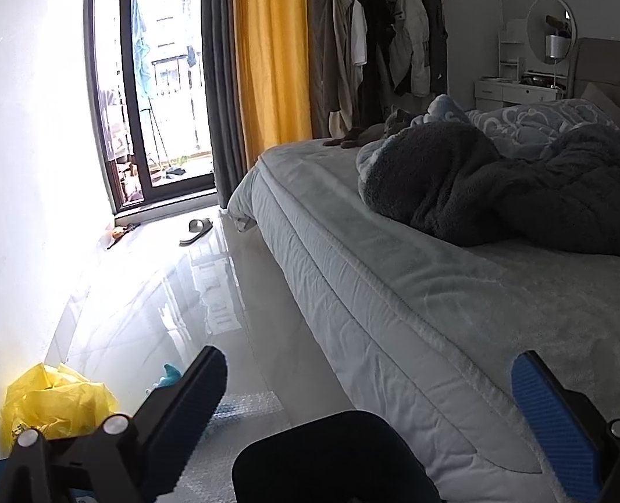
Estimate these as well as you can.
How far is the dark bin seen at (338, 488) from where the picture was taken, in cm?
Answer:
52.1
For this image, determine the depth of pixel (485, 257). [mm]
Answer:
467
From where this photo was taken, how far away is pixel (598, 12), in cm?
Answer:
133.2
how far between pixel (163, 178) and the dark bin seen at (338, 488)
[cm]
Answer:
221.2
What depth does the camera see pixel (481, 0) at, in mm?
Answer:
2033
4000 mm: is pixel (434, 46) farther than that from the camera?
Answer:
nope
